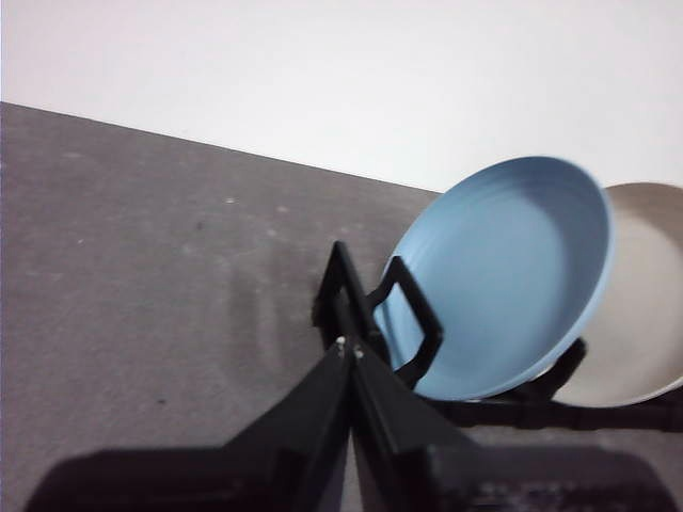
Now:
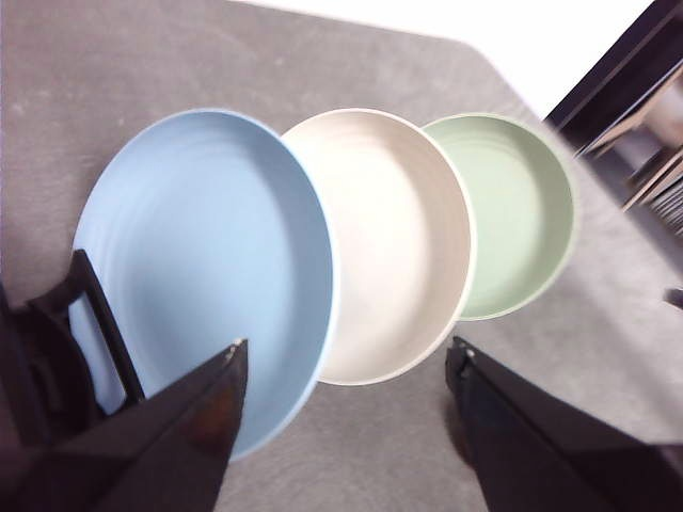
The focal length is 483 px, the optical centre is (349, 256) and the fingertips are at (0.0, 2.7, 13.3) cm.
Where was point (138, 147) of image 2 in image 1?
[440, 204]
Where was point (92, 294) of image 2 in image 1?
[404, 282]
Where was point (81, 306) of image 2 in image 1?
[393, 294]
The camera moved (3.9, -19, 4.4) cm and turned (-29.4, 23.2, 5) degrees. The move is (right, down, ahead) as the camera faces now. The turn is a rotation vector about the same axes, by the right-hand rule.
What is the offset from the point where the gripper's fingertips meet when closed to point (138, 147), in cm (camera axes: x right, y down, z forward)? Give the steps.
In image 1: (440, 204)
Lens distortion: small
With the camera's turn undone = (440, 204) rotated by (29.4, -23.2, -5) degrees = (216, -95)
Parallax in y = -95 − 147 = -242 px
Pixels from centre = -95 − 256 = -351 px
Depth = (focal length × move down − pixels from centre × move ahead) / parallax = (483 × (-19) − (-351) × 4.4) / (-242) = (-9177 − (-1544.4)) / (-242) = -7632.6 / (-242) = 31.5 cm
Right of the camera = (x − centre x) × depth / focal length = (138 − 349) × 31.5 / 483 = -13.8 cm
Down from the camera = (y − centre y) × depth / focal length = (147 − 256) × 31.5 / 483 = -7.1 cm
Offset = (right, down, depth) − fingertips = (-13.8, -7.1, 31.5) − (0.0, 2.7, 13.3) = (-13.8, -9.8, 18.2) cm
Is that point where the fingertips would close? no
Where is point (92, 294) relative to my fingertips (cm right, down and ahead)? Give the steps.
In image 1: (404, 282)
Lens distortion: small
With the camera's turn undone = (404, 282) rotated by (29.4, -23.2, -5) degrees = (184, 13)
Parallax in y = 13 − 294 = -281 px
Pixels from centre = 13 − 256 = -243 px
Depth = (focal length × move down − pixels from centre × move ahead) / parallax = (483 × (-19) − (-243) × 4.4) / (-281) = (-9177 − (-1069.2)) / (-281) = -8107.8 / (-281) = 28.9 cm
Right of the camera ≈ -15.2 cm
Down from the camera ≈ 2.3 cm
Offset = (right, down, depth) − fingertips = (-15.2, 2.3, 28.9) − (0.0, 2.7, 13.3) = (-15.2, -0.4, 15.6) cm
Is that point where the fingertips would close? no
